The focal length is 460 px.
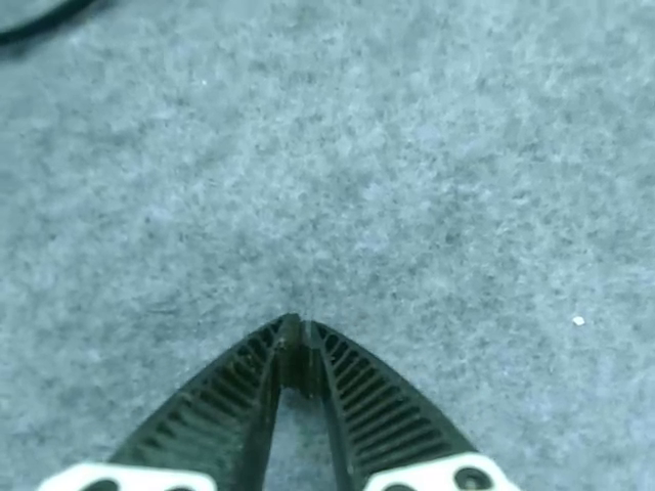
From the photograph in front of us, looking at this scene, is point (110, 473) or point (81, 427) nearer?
point (110, 473)

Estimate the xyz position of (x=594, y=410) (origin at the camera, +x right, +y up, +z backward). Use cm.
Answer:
(6.5, -4.3, -11.9)

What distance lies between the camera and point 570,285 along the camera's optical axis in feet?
0.389

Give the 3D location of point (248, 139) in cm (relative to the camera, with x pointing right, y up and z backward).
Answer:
(-2.4, 2.8, -12.2)

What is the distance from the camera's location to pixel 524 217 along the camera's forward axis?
11.7cm

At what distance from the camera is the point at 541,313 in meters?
0.119

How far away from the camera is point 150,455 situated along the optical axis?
0.078 m

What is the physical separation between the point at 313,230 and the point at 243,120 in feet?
0.115

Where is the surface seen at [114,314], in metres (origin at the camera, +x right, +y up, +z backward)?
(-0.059, -0.018, -0.122)

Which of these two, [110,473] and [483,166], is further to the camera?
[483,166]

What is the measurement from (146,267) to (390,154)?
7.0 cm

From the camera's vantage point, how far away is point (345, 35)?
122 mm

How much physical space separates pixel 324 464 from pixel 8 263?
0.100m

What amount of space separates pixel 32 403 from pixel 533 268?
0.447 feet

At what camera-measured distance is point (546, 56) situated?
118 mm

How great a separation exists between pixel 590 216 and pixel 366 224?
57 millimetres

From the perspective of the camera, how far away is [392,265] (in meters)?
0.119

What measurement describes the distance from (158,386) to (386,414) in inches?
2.66

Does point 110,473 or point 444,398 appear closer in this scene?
point 110,473

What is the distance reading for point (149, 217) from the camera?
12.3 cm

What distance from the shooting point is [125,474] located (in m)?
0.073
